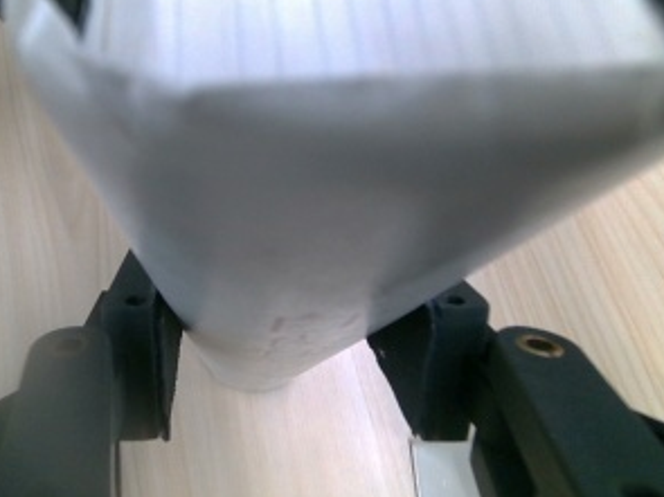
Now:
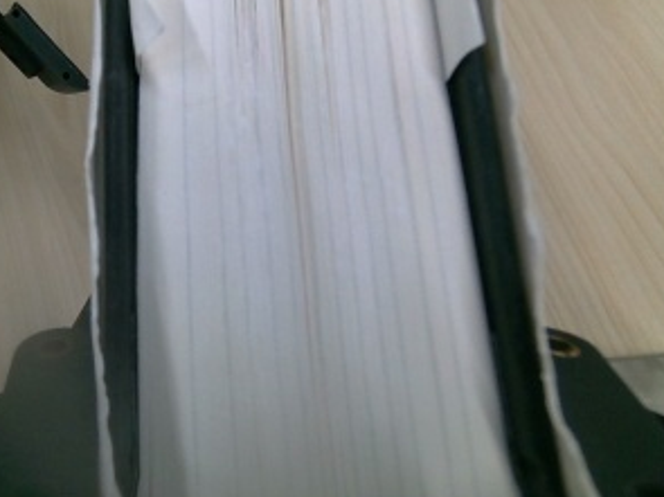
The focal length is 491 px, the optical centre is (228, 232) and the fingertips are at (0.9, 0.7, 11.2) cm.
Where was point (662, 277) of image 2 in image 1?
out of view
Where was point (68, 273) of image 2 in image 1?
[46, 277]
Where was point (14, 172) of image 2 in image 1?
[1, 159]
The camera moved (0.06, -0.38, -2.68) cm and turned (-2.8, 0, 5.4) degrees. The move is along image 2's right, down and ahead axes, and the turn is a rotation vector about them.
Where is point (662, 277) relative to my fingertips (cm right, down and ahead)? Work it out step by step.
Match in image 1: out of view, so can't triangulate
Depth ≈ 25.1 cm
Right of the camera ≈ 22.4 cm
Down from the camera ≈ 2.3 cm
From the fingertips = (right, down, depth) - fingertips = (22.4, 2.3, 25.1) - (0.9, 0.7, 11.2) = (21.5, 1.6, 13.9) cm
Between the fingers? no
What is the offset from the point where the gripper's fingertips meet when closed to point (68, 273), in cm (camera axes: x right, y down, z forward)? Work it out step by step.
Match in image 1: (46, 277)
Lens distortion: small
Corrected for the turn = (46, 277) rotated by (2.8, 0, -5.4) degrees = (51, 270)
Parallax in x = 51 - 68 = -17 px
Pixels from centre = 51 - 228 = -177 px
Depth = (focal length × move right - pixels from centre × move ahead) / parallax = (491 × 0.06 - (-177) × (-2.68)) / (-17) = (29.46 - 474.36) / (-17) = -444.9 / (-17) = 26.2 cm
Right of the camera = (x - centre x) × depth / focal length = (68 - 228) × 26.2 / 491 = -8.5 cm
Down from the camera = (y - centre y) × depth / focal length = (273 - 232) × 26.2 / 491 = 2.2 cm
From the fingertips = (right, down, depth) - fingertips = (-8.5, 2.2, 26.2) - (0.9, 0.7, 11.2) = (-9.4, 1.5, 15.0) cm
Between the fingers? no
